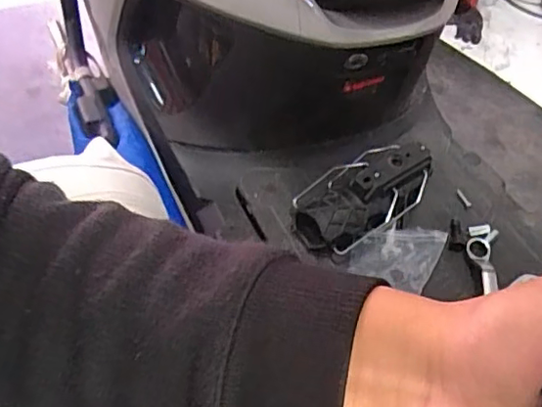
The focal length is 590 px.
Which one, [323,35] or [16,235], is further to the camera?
[323,35]

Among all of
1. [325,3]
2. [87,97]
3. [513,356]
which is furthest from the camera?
[87,97]

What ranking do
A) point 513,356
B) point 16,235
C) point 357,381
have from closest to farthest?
point 513,356 → point 357,381 → point 16,235

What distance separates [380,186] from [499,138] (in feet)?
2.769

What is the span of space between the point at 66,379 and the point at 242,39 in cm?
38.4

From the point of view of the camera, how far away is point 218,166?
69.6 centimetres

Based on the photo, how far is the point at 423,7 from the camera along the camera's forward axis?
56.2cm

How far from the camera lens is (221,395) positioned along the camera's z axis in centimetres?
25.8

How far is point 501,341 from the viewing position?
0.201 meters

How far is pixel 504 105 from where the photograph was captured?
56.60 inches

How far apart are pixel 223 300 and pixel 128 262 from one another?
56mm

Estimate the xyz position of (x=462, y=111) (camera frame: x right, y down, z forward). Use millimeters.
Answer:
(480, -233, 1421)

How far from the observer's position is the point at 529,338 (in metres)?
0.196

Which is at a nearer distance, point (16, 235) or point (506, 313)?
point (506, 313)

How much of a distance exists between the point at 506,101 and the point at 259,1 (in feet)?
3.578

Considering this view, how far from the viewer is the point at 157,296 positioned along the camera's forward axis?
27.8 centimetres

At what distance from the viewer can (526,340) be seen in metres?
0.196

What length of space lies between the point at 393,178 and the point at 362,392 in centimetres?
41.8

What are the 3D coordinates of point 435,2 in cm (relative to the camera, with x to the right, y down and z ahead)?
(16.2, -19.7, 55.6)

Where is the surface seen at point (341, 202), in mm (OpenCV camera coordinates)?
(77, -2, 621)

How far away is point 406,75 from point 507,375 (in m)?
0.524

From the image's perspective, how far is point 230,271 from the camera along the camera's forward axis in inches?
10.80
